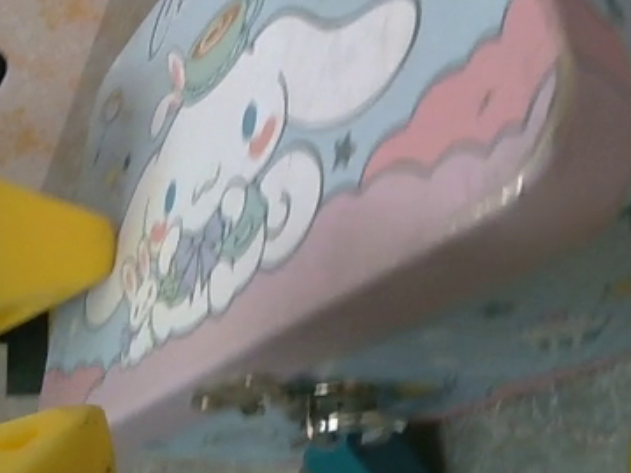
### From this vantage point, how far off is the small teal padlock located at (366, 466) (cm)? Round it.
16 centimetres.

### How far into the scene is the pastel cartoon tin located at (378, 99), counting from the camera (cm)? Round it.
Approximately 10 centimetres.

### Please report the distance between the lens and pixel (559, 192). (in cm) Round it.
It's about 7 centimetres away.

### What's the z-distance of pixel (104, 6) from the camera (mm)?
That's 714 millimetres.

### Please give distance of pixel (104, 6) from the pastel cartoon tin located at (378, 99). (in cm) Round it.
Roughly 69 centimetres.

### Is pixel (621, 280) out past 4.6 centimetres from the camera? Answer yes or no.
yes

